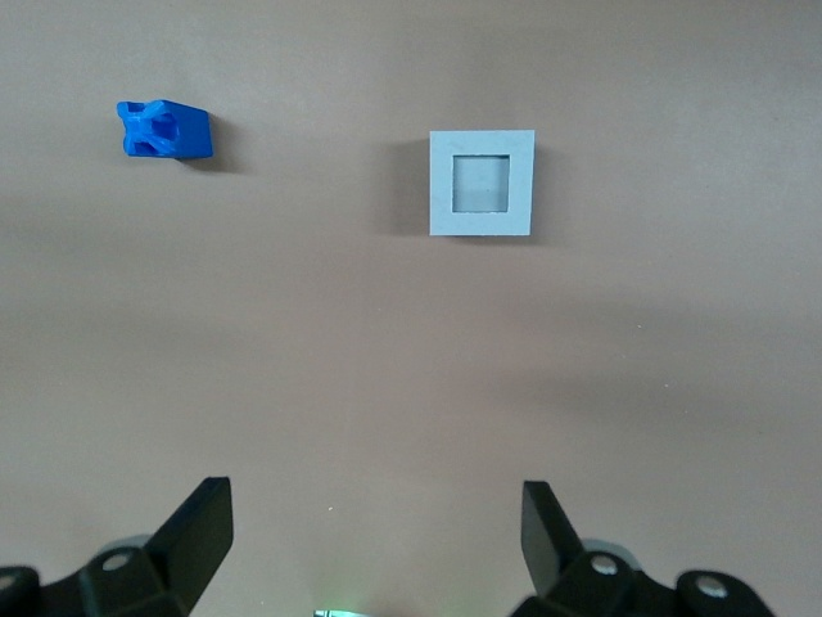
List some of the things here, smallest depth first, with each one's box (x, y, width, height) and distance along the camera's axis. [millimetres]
- blue plastic block: [430, 130, 106, 107]; 438 mm
- blue plastic block: [117, 100, 96, 58]; 443 mm

